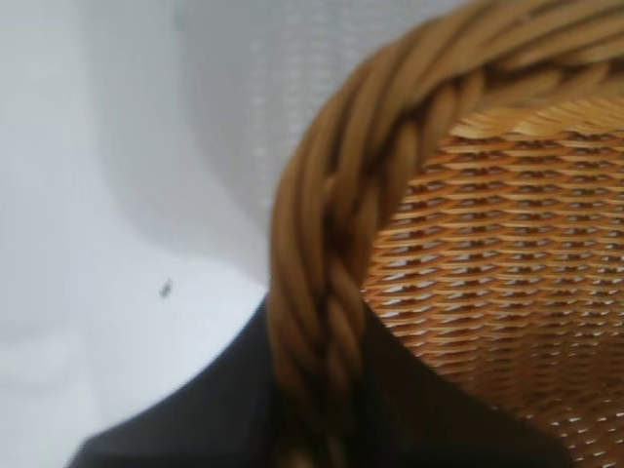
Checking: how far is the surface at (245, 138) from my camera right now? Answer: Roughly 225 millimeters.
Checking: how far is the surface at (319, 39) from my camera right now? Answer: Roughly 222 millimeters.
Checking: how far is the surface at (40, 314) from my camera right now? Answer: Roughly 219 millimeters.
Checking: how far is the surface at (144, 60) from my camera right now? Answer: Roughly 204 millimeters.
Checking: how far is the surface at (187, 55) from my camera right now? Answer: Roughly 208 millimeters.
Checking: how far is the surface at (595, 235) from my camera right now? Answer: Roughly 171 millimeters.
